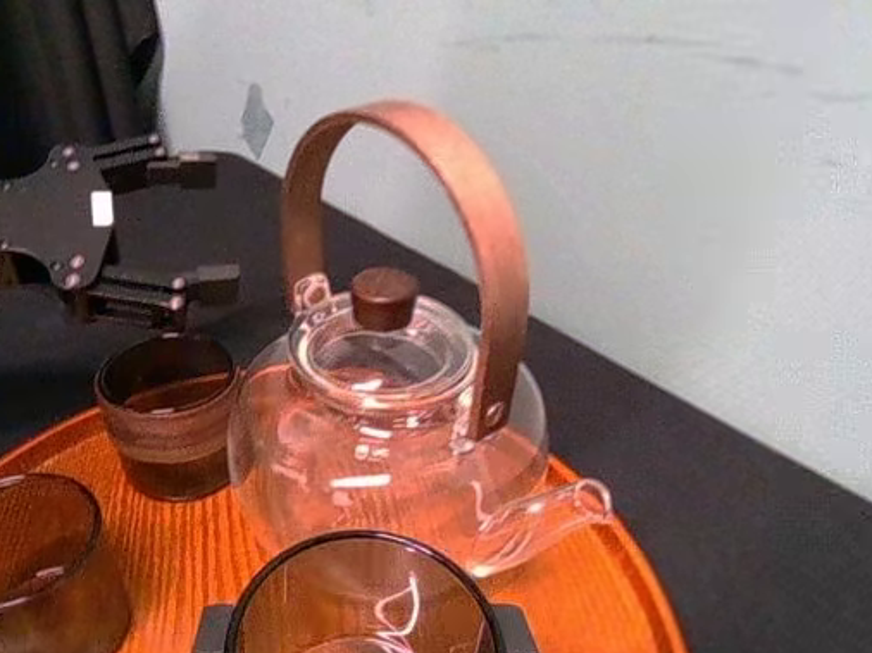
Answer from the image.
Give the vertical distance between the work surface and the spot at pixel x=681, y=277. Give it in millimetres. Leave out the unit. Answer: 65
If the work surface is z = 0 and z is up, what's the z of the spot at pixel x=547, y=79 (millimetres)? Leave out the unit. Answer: 148
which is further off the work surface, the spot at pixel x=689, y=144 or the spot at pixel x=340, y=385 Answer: spot at pixel x=689, y=144
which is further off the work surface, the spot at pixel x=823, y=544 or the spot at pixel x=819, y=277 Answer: spot at pixel x=819, y=277
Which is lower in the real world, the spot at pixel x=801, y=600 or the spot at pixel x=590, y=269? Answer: spot at pixel x=801, y=600
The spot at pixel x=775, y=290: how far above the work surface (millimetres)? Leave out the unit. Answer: 78
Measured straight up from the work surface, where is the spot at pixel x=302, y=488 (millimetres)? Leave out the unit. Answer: 57
